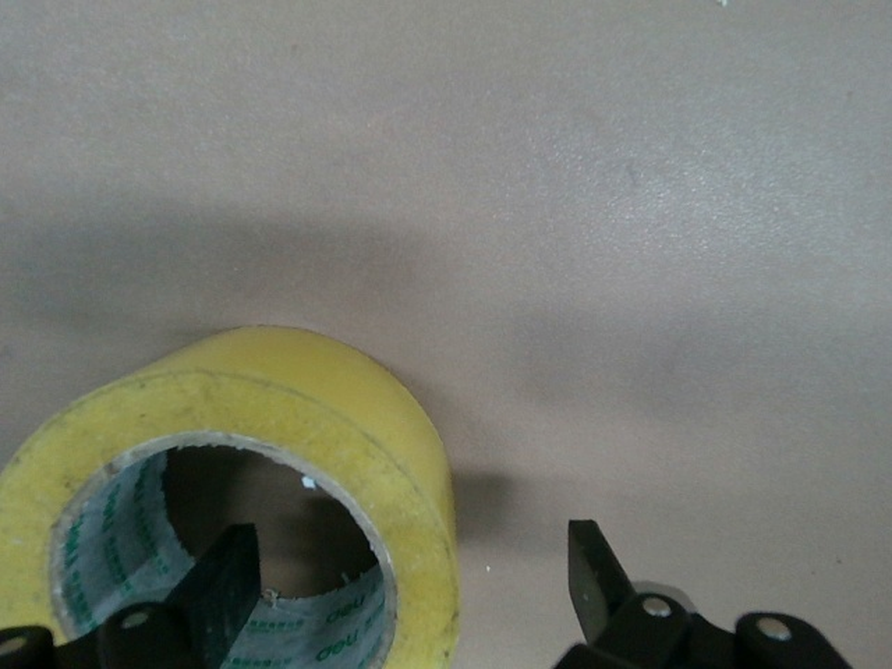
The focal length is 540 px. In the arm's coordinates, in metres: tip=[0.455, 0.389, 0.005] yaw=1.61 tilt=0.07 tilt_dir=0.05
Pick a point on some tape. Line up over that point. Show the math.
Tape: at (91, 544)
Where the gripper would land: (414, 532)
Gap right in the image ≈ -0.077 m
Gap up in the image ≈ 0.015 m (measured parallel to the ground, though from here the point appears below the landing spot)
Image right, in the arm's axes = (cos(yaw), sin(yaw)) = (cos(1.61), sin(1.61)) = (-0.039, 0.999)
Image up, in the arm's axes = (-sin(yaw), cos(yaw)) = (-0.999, -0.039)
Move = gap right × image right + gap up × image up = -0.077 × (-0.039, 0.999) + 0.015 × (-0.999, -0.039) = (-0.012, -0.078) m
New position = tip + move = (0.455, 0.389) + (-0.012, -0.078) = (0.443, 0.311) m
Length of the move = √((-0.012)² + (-0.078)²) = 0.079 m
Lined up before the move (within 0.02 m)? 0.079 ≥ 0.02, so no
